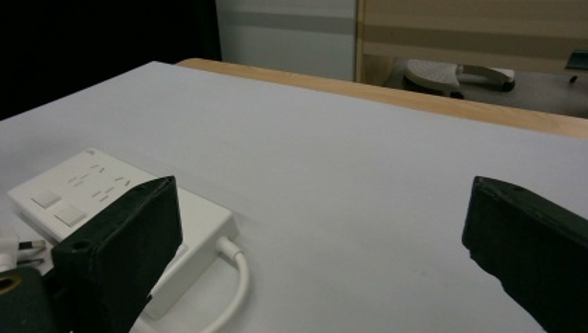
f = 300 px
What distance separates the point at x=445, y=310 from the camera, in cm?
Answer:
About 18.6 centimeters.
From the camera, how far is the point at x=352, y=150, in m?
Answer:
About 0.329 meters.
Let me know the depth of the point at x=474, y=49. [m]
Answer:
About 1.217 meters.
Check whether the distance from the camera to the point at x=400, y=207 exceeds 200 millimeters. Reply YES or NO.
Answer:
YES.
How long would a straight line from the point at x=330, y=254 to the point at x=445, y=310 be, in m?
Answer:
About 0.081 meters.
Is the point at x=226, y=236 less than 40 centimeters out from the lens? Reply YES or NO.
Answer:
YES.
